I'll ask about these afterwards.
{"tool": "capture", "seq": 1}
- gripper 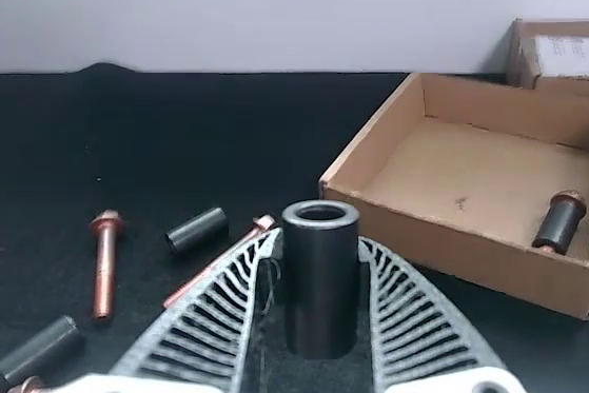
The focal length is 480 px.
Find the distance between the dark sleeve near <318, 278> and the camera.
around 4.6 inches

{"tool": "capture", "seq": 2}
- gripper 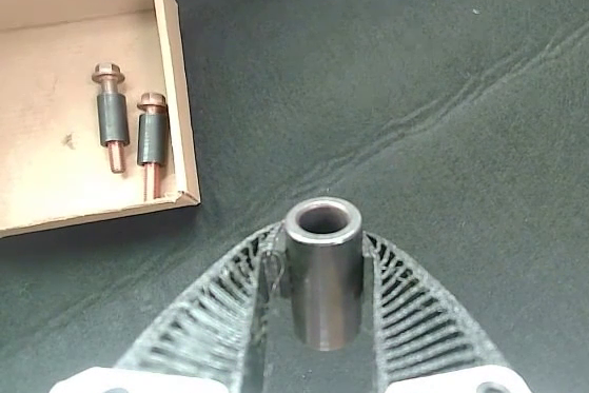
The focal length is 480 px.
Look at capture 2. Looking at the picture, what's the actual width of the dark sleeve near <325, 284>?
around 0.8 inches

